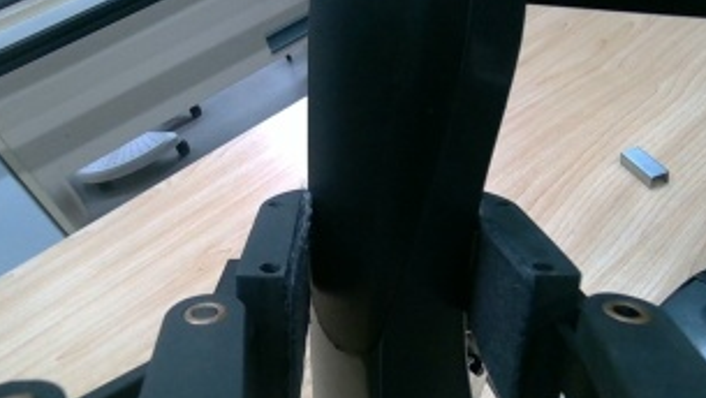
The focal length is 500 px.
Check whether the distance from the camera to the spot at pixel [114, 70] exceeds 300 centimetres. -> No
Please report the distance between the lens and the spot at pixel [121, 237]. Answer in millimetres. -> ~490 millimetres
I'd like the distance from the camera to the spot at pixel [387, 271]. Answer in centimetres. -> ~8.4 centimetres
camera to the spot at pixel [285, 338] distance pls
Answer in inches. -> ~3.0 inches
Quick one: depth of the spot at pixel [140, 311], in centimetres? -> ~39.5 centimetres
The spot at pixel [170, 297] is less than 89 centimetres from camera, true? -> Yes
